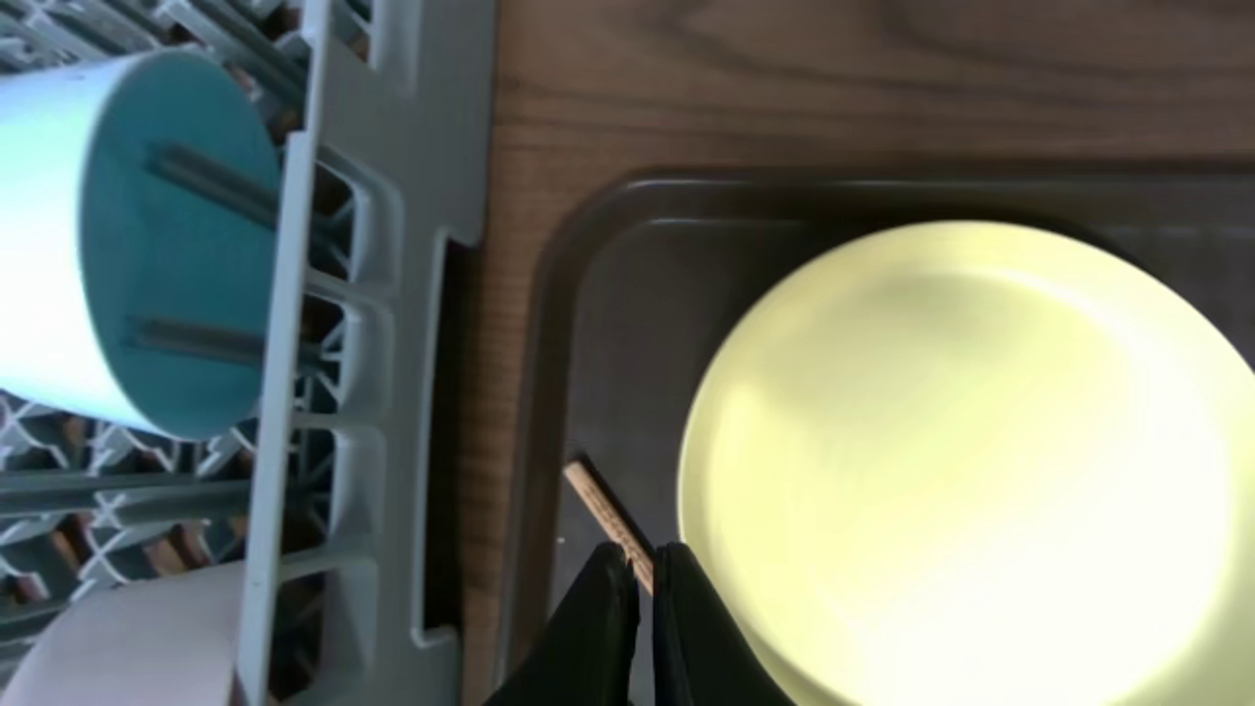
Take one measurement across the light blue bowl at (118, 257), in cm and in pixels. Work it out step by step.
Actual size ≈ 9.8 cm
Edge pixels: (140, 53), (140, 428)
Apparent size = 428 − 53 = 375 px
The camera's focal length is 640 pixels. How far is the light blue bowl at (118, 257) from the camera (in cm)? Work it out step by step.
Depth = focal length × actual size ÷ apparent size = 640 × 9.8 ÷ 375 = 16.7 cm
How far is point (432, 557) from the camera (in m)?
0.253
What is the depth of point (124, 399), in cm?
15.9
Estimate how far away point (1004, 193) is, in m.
0.232
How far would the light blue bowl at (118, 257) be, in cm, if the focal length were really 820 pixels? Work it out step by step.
Depth = focal length × actual size ÷ apparent size = 820 × 9.8 ÷ 375 = 21.4 cm
